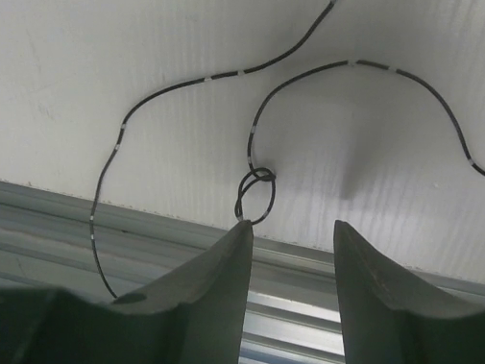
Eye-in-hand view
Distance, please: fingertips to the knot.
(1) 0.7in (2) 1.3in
2
